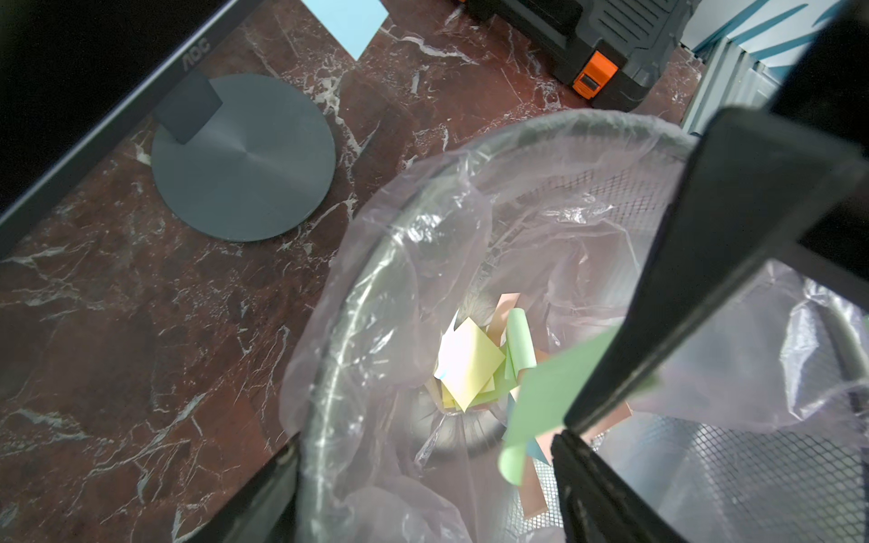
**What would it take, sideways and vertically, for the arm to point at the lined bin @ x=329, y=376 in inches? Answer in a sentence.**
Adjust 1.2 in left and 0.9 in up.

